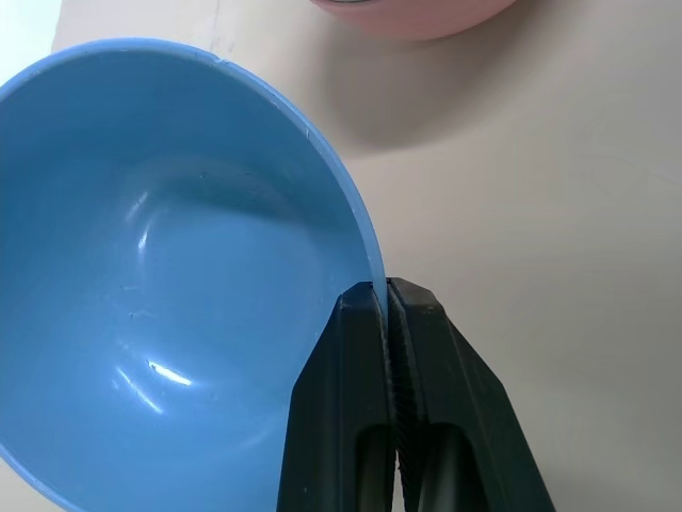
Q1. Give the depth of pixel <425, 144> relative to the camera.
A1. Around 0.195 m

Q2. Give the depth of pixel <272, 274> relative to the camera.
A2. Around 0.136 m

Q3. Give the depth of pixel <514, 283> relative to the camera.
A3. Around 0.157 m

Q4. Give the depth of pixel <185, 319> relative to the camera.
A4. Around 0.146 m

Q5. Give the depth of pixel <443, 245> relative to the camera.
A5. Around 0.178 m

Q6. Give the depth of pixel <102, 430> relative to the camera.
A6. Around 0.139 m

